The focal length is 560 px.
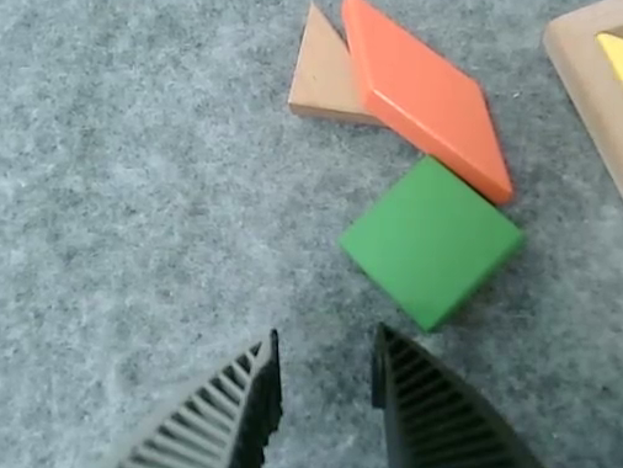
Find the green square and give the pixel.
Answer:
(432, 243)

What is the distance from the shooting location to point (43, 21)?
188 mm

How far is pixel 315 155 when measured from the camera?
15.9 centimetres

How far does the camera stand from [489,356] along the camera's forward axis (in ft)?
0.457

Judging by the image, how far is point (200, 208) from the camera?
0.162 metres

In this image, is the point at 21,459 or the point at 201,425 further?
the point at 21,459

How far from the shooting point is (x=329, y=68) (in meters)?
0.158

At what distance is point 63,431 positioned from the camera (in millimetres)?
152

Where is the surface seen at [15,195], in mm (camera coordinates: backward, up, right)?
(-171, 12, -89)

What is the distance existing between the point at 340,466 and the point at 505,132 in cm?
9.8

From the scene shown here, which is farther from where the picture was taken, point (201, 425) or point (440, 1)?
point (440, 1)

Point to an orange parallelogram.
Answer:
(424, 96)

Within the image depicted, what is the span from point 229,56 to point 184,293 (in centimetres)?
7.2

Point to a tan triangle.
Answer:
(319,73)

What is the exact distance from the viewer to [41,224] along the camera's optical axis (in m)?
0.167

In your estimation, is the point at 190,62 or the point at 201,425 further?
the point at 190,62

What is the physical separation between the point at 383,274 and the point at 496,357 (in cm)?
3.6

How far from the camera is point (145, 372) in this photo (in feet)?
0.501

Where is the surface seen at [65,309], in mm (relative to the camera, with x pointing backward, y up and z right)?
(-160, -21, -69)

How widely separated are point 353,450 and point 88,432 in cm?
7.2
